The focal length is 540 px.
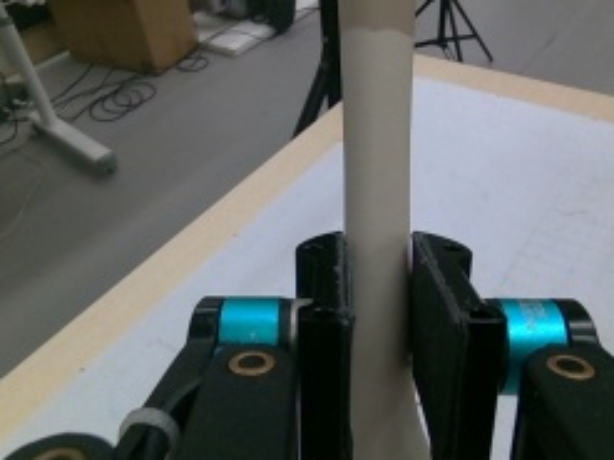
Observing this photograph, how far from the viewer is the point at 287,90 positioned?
82.11 inches

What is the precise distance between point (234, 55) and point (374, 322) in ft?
7.890

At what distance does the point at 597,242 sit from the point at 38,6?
252.0cm

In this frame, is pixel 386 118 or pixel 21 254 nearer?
pixel 386 118

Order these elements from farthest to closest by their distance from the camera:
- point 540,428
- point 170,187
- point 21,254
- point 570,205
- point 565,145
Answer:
point 170,187 → point 21,254 → point 565,145 → point 570,205 → point 540,428

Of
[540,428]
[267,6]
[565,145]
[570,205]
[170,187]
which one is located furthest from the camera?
[267,6]

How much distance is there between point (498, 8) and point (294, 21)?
95.7cm

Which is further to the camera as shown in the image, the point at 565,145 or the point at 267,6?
the point at 267,6

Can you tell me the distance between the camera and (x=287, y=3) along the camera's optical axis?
2.360 metres

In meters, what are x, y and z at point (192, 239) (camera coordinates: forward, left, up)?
(0.594, 0.124, -0.011)

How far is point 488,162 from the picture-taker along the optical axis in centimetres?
63.0

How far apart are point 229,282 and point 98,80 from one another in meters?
2.049

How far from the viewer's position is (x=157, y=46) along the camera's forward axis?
87.80 inches

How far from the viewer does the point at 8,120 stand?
210.3 cm

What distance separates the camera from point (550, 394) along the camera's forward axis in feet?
0.209

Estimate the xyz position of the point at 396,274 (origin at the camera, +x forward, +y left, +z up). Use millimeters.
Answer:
(103, -17, -9)

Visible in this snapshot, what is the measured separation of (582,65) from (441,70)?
1.540 metres

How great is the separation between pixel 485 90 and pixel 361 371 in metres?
0.743

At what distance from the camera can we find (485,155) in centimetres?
64.1

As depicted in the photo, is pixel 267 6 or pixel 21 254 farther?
pixel 267 6

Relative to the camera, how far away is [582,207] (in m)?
0.561

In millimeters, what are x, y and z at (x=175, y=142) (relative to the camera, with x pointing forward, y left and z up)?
(1882, 452, 299)

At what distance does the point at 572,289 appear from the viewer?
0.486 metres
